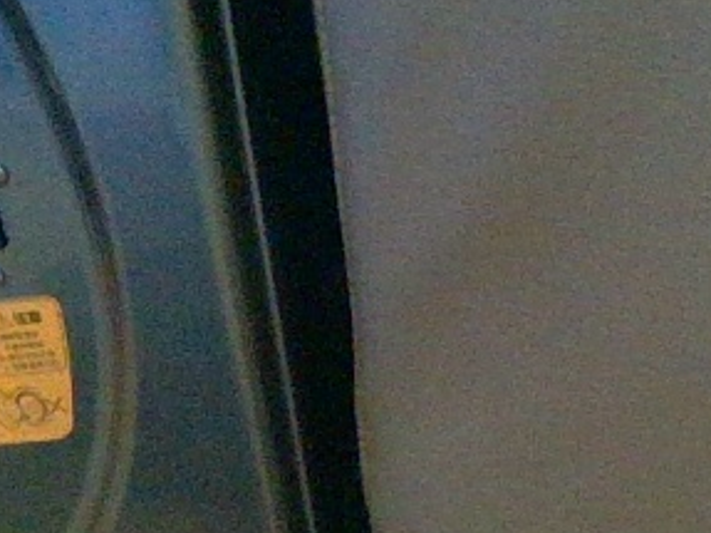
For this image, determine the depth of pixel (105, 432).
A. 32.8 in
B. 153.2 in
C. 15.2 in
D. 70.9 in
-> C
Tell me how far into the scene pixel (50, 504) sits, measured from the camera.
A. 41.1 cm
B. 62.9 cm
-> A
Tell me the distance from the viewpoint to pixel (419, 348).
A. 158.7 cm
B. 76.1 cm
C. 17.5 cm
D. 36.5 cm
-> D
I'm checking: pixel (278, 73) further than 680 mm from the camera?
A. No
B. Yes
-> A
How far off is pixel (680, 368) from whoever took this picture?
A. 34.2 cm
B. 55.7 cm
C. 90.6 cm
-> A
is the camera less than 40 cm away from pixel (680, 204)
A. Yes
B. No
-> A
